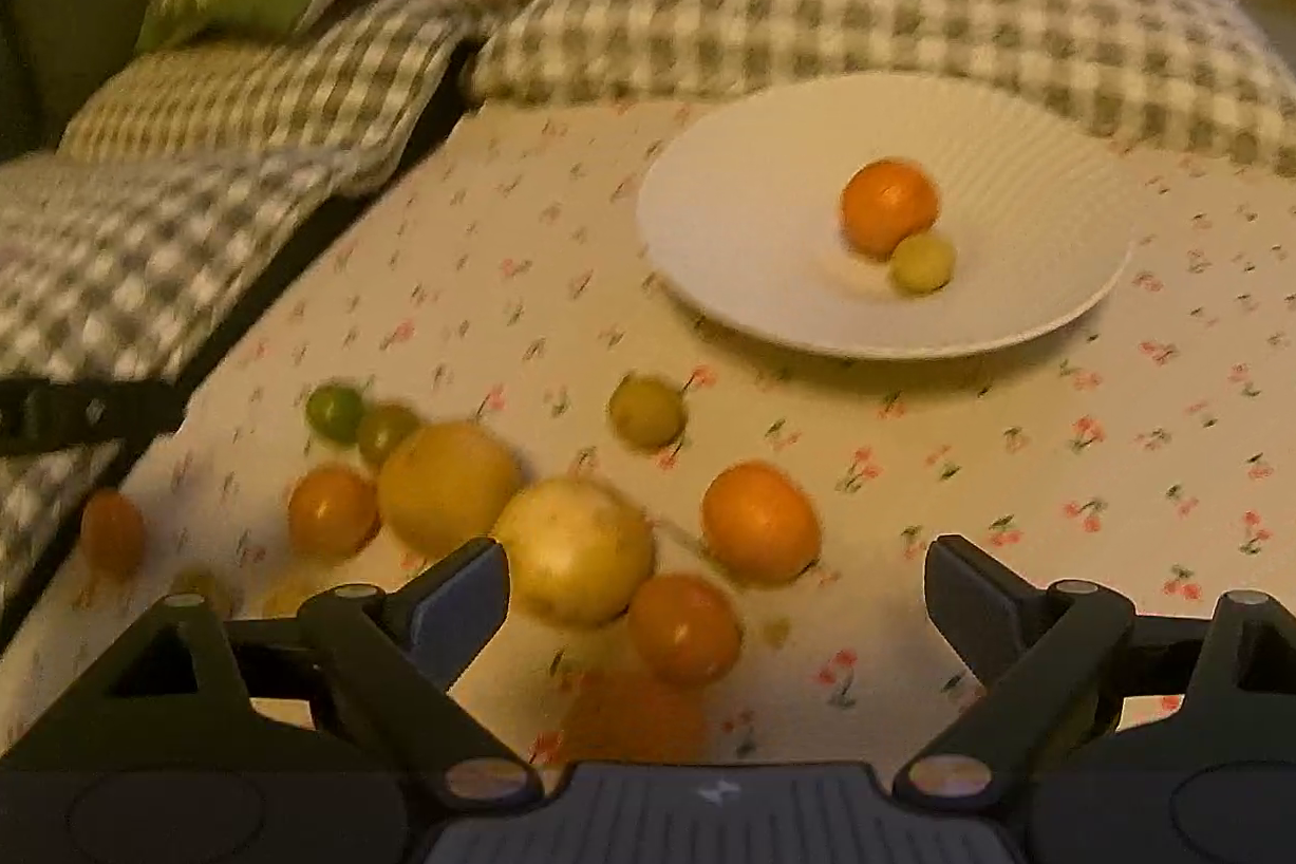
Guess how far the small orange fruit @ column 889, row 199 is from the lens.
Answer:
roughly 317 mm
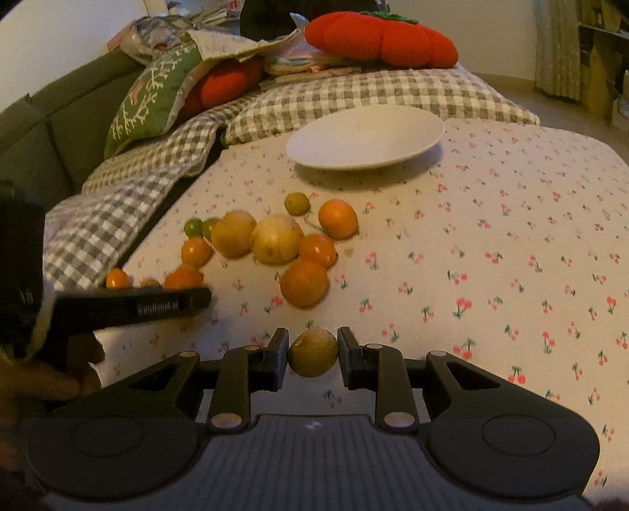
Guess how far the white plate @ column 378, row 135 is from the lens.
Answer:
roughly 396 mm
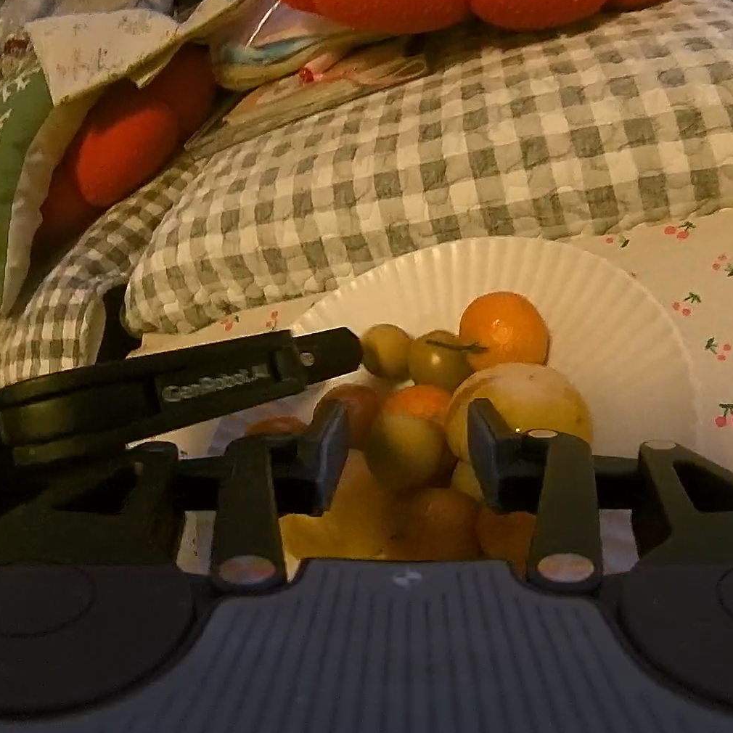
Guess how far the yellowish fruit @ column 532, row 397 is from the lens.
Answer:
roughly 171 mm
